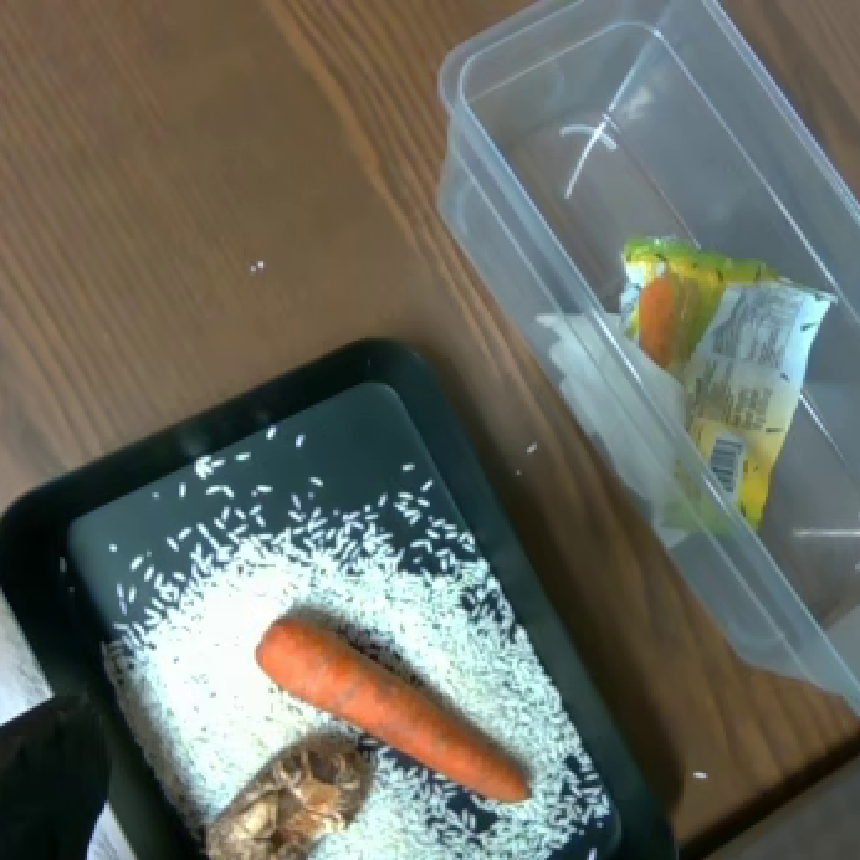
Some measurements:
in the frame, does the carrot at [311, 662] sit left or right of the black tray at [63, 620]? Right.
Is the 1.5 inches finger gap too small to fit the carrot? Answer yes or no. No.
